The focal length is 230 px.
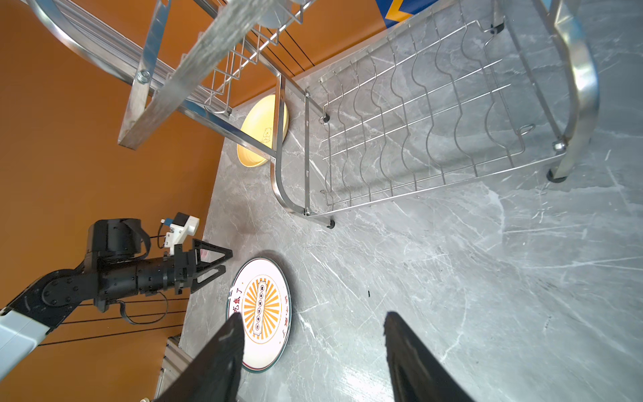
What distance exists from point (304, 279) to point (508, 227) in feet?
1.06

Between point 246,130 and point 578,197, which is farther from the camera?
point 246,130

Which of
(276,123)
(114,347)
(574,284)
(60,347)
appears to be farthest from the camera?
(114,347)

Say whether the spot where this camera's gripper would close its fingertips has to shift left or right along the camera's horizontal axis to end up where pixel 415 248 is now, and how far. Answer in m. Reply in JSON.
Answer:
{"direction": "right", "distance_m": 0.150}

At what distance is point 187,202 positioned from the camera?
29.15 inches

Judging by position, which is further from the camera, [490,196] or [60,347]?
[60,347]

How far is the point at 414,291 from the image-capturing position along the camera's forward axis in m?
0.32

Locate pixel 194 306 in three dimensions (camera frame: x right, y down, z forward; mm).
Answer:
(-340, 298, 641)

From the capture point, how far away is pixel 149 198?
66.3 centimetres

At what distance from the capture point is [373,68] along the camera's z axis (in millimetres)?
466

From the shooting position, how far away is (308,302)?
1.369 ft

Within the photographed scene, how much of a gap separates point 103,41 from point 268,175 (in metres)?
0.54

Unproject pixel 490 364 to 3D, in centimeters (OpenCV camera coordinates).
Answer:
(19.9, 17.9, 25.3)

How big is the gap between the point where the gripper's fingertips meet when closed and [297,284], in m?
0.37

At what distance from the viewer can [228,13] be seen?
3.75 inches

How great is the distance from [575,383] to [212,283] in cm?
66.3

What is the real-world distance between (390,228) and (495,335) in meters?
0.17

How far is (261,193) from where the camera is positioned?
0.58 meters

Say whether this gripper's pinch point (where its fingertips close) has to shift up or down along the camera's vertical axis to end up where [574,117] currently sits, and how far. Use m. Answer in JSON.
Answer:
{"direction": "up", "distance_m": 0.107}

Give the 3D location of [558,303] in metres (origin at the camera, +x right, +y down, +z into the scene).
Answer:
(0.255, 0.106, 0.235)

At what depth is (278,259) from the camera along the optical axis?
0.49m

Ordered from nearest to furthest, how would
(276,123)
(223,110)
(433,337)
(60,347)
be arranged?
(433,337), (276,123), (60,347), (223,110)

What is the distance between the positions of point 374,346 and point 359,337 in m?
0.03

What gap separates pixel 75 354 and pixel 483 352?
82.9 cm

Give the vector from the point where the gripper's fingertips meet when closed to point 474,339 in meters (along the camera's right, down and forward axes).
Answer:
(0.191, 0.110, 0.172)

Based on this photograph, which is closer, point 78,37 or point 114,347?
point 78,37

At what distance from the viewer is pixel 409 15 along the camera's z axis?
464mm
